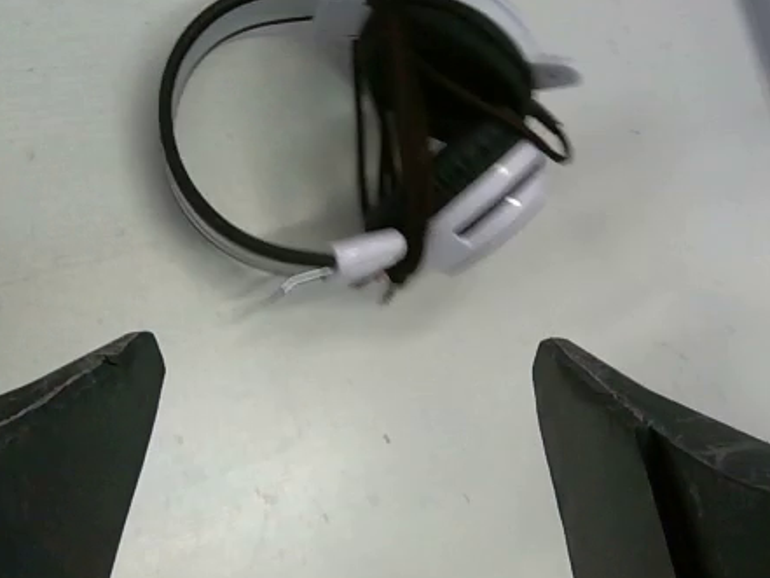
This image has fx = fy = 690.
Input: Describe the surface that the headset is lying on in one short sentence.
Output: It is a pale, whitish flat surface with small marks on it.
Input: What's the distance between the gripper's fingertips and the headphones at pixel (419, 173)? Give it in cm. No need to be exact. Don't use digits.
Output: Eighteen centimetres.
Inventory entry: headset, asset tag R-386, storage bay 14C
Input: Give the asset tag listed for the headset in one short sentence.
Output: The headset's asset tag is R-386.
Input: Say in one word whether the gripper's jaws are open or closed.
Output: Open
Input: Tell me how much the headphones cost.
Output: Can't tell from the photo.
